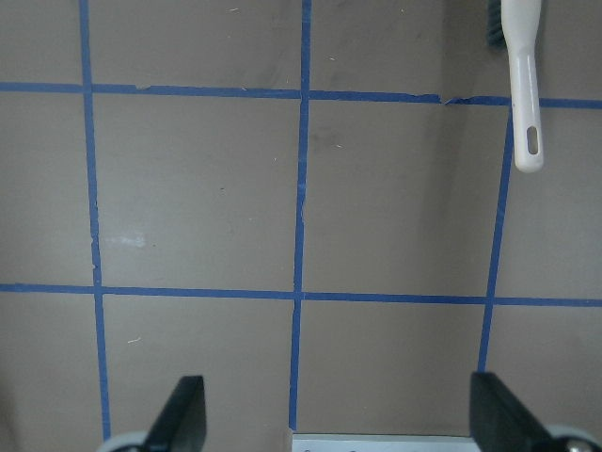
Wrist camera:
Along the gripper's pointing direction, how far is the fingertip plane from the white brush handle at <519, 13>?
A: 64 mm
B: 137 mm
C: 292 mm
C

In image space from the wrist cam, does the gripper go up or down toward the white brush handle at <519, 13>?
A: down
B: up
B

need to line the fingers up with the white brush handle at <519, 13>, which way, left or right?
A: left
B: right
B

